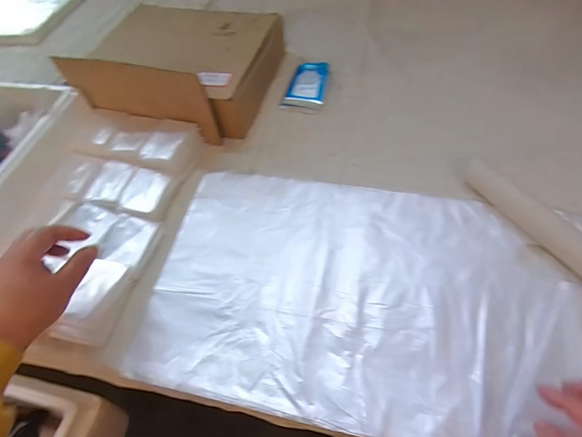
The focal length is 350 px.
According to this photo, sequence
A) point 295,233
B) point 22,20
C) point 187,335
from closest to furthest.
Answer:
point 187,335
point 295,233
point 22,20

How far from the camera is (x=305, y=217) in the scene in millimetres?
486

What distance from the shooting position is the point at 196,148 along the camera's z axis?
553 mm

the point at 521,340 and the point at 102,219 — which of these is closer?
the point at 521,340

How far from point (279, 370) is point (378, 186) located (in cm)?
28.2

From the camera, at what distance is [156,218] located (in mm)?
495

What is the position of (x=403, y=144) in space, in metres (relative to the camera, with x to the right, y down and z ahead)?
(0.171, -0.112, 0.529)

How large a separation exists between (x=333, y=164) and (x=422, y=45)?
337 millimetres

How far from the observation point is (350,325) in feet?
1.316

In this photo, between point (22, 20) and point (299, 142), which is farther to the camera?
point (22, 20)

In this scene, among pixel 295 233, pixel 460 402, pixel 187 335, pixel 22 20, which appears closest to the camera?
pixel 460 402

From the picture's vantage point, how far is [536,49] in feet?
2.075

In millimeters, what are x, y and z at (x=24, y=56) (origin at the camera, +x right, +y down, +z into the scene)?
(-564, -342, 745)

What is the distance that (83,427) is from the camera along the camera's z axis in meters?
0.457

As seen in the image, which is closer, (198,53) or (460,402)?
(460,402)

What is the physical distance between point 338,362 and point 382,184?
0.834 feet

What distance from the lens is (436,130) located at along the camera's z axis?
1.764 ft

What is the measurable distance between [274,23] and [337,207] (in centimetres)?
37.2

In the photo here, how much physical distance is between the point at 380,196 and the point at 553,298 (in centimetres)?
23.1

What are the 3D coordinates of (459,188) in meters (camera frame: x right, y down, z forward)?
(0.235, -0.042, 0.484)

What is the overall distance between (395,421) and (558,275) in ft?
0.830

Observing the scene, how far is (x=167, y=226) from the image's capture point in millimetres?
496

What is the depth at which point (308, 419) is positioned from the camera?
1.160 feet
